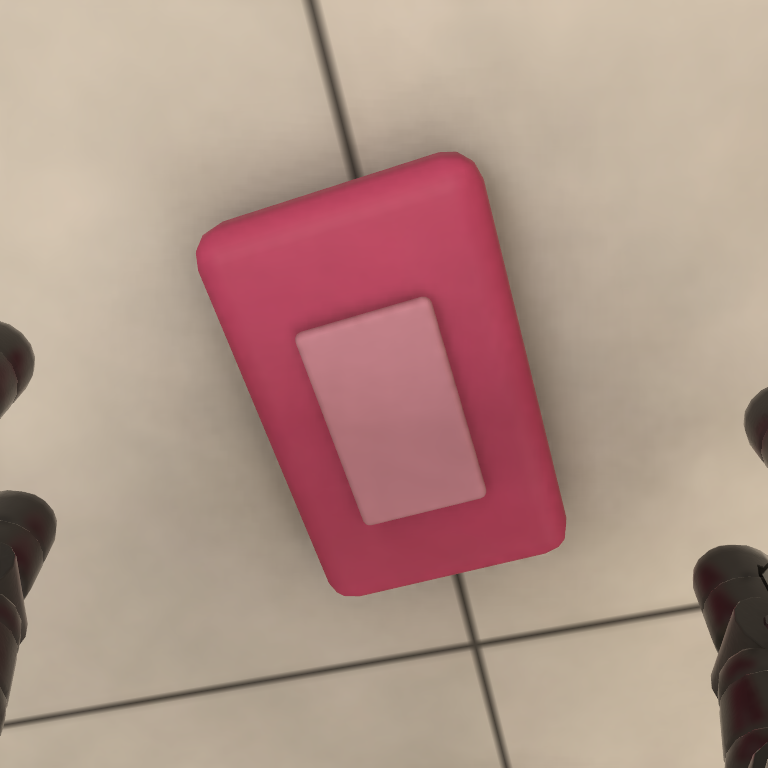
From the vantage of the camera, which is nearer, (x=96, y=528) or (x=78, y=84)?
(x=78, y=84)

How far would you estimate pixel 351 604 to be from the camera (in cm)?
21.9

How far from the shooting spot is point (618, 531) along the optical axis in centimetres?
20.5

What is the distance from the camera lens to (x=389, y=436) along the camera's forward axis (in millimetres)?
166

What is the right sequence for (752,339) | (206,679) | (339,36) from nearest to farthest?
(339,36) → (752,339) → (206,679)

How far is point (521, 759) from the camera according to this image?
0.800ft

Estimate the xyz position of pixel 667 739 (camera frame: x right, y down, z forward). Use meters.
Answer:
(0.099, 0.124, 0.238)

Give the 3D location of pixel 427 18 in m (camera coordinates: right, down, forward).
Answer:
(0.010, -0.082, 0.154)

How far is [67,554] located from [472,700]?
142 millimetres

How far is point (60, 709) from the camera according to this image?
0.241m

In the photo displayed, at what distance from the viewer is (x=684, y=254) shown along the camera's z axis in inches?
6.79

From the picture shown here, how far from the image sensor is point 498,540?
181mm

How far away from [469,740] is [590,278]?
0.552ft

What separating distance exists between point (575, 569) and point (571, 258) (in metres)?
0.098

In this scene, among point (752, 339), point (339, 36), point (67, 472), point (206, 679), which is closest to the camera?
point (339, 36)

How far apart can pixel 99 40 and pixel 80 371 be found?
85mm

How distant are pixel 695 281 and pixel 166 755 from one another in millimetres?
238

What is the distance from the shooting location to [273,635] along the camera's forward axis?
0.737ft

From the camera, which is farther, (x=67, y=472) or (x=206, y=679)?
(x=206, y=679)

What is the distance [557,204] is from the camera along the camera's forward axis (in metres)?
0.169

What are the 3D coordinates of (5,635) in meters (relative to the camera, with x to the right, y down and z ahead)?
(-0.060, 0.040, 0.108)

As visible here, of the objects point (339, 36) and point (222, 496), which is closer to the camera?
point (339, 36)

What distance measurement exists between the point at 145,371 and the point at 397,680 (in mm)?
133
